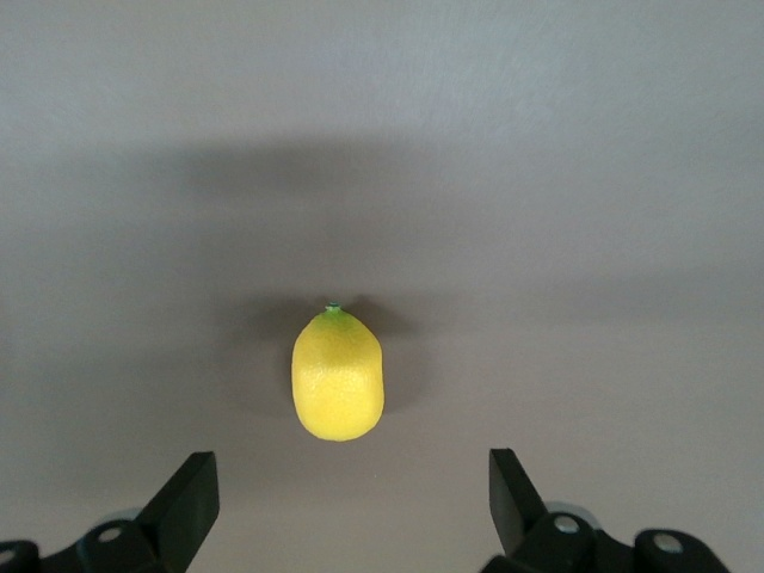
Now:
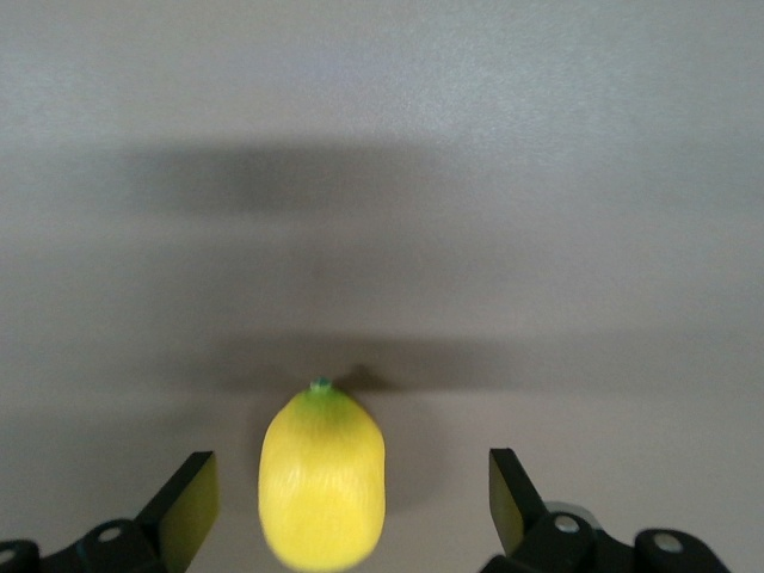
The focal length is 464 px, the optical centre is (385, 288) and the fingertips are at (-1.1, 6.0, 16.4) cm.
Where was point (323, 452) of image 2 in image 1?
[337, 350]
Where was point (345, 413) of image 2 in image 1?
[352, 325]
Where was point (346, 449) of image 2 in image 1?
[354, 349]
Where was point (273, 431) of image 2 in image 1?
[301, 339]
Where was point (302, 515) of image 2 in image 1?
[324, 394]
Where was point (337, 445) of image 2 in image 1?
[347, 346]
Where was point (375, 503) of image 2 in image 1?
[376, 388]
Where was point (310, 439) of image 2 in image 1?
[328, 342]
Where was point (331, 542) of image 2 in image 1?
[346, 414]
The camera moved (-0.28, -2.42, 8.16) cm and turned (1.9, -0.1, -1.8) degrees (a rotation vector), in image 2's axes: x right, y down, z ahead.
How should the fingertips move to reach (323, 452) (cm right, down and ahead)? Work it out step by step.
Match in image 1: (337, 350)
Lens distortion: small
Without the rotation = (337, 350) rotated by (-1.9, 0.1, 1.8) degrees = (335, 364)
Shift in y = 364 - 452 = -88 px
Pixels from centre = 364 - 288 = 76 px
Depth = (focal length * move down - pixels from centre * move ahead) / shift = (464 * (-2.42) - 76 * 8.16) / (-88) = (-1122.88 - 620.16) / (-88) = -1743.04 / (-88) = 19.8 cm
Right of the camera = (x - centre x) * depth / focal length = (323 - 385) * 19.8 / 464 = -2.6 cm
Down from the camera = (y - centre y) * depth / focal length = (452 - 288) * 19.8 / 464 = 7.0 cm
Offset = (right, down, depth) - fingertips = (-2.6, 7.0, 19.8) - (-1.1, 6.0, 16.4) = (-1.5, 1.0, 3.4) cm
Between the fingers? no
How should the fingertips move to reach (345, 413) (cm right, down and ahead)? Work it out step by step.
Match in image 1: (352, 325)
Lens distortion: small
Without the rotation = (352, 325) rotated by (-1.9, 0.1, 1.8) degrees = (351, 339)
Shift in y = 339 - 413 = -74 px
Pixels from centre = 339 - 288 = 51 px
Depth = (focal length * move down - pixels from centre * move ahead) / shift = (464 * (-2.42) - 51 * 8.16) / (-74) = (-1122.88 - 416.16) / (-74) = -1539.04 / (-74) = 20.8 cm
Right of the camera = (x - centre x) * depth / focal length = (345 - 385) * 20.8 / 464 = -1.8 cm
Down from the camera = (y - centre y) * depth / focal length = (413 - 288) * 20.8 / 464 = 5.6 cm
Offset = (right, down, depth) - fingertips = (-1.8, 5.6, 20.8) - (-1.1, 6.0, 16.4) = (-0.7, -0.4, 4.4) cm
Between the fingers? no
